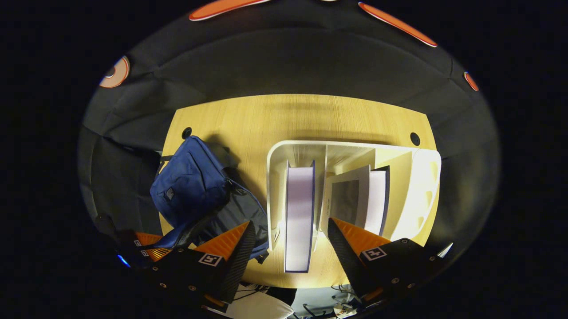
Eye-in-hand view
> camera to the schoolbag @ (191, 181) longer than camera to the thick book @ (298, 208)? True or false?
True.
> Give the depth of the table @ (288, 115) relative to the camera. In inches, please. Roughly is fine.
16 in.
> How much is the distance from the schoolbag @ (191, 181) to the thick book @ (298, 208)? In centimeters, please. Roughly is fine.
30 cm.
